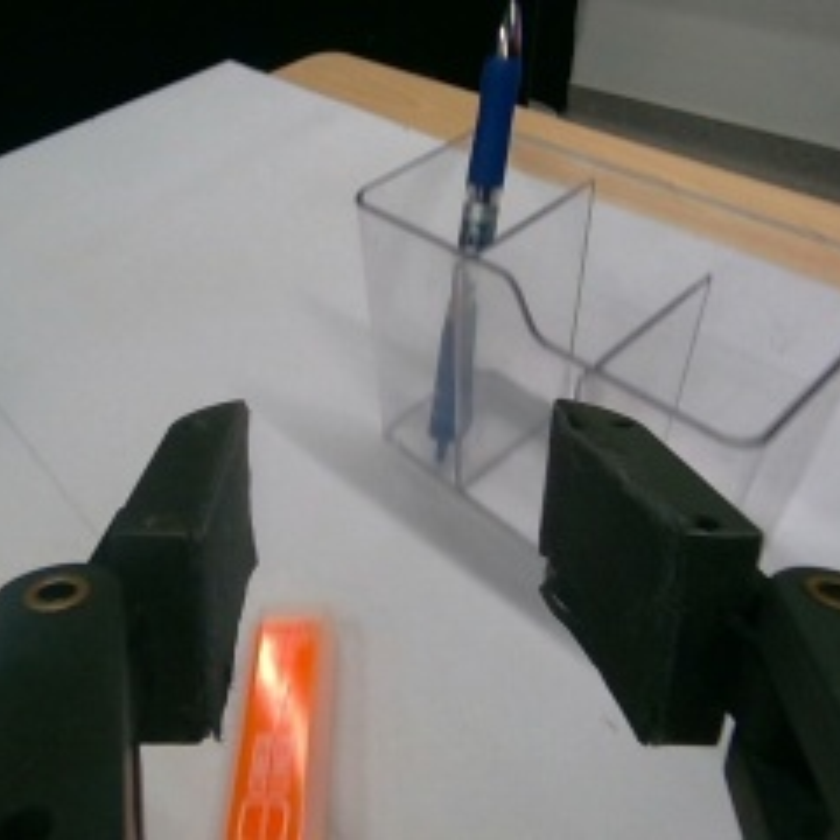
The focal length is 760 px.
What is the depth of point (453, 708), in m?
0.21
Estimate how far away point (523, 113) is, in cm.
52.2
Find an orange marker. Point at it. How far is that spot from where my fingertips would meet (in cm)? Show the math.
Where the fingertips would meet: at (391, 463), depth ~ 11.2 cm
Orange marker: at (278, 736), depth ~ 19.8 cm
Ahead = object depth - fingertip depth = 19.8 - 11.2 = 8.6 cm
Right of the fingertips ~ -2.3 cm
Down from the fingertips ~ 7.7 cm
Distance = sqrt(ahead**2 + right**2 + down**2) = sqrt(8.6**2 + (-2.3)**2 + 7.7**2) = 11.8 cm
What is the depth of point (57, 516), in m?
0.28
